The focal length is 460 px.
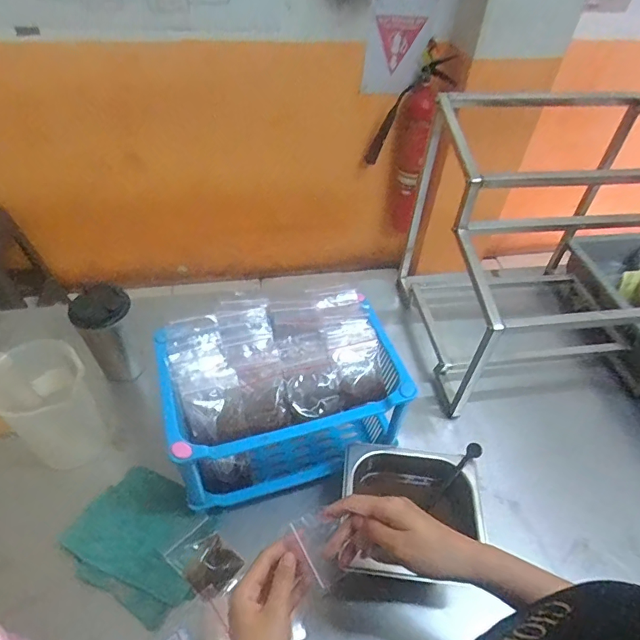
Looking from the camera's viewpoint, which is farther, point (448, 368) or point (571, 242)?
point (571, 242)

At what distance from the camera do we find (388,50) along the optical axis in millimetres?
1591

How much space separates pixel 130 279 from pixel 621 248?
195.9 cm

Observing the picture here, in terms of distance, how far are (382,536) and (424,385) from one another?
0.442 m

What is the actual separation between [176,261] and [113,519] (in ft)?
6.584

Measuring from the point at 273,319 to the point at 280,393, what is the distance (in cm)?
10.8

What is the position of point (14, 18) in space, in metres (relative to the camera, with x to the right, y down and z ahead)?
(-0.951, -0.939, 1.442)

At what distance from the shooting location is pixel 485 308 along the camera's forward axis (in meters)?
0.653

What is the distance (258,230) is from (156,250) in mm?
525

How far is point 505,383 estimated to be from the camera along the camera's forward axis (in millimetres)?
874

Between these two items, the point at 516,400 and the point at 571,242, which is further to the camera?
the point at 571,242

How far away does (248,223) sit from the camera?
218.9 centimetres

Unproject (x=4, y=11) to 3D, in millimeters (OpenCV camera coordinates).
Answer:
(-965, -945, 1417)

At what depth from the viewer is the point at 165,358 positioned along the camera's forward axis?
0.604m

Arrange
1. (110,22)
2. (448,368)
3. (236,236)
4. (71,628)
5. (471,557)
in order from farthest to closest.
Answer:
(236,236)
(110,22)
(448,368)
(71,628)
(471,557)

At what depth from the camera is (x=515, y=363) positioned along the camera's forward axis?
863 millimetres

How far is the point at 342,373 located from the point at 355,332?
6.2 centimetres

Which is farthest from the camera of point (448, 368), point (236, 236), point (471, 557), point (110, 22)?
point (236, 236)

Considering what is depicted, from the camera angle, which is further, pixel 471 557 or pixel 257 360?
pixel 257 360

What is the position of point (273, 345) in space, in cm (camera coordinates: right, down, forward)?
(-6.4, 3.6, 64.2)

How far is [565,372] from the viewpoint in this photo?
862mm

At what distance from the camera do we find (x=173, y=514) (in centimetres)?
63.0

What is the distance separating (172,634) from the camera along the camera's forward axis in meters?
0.549
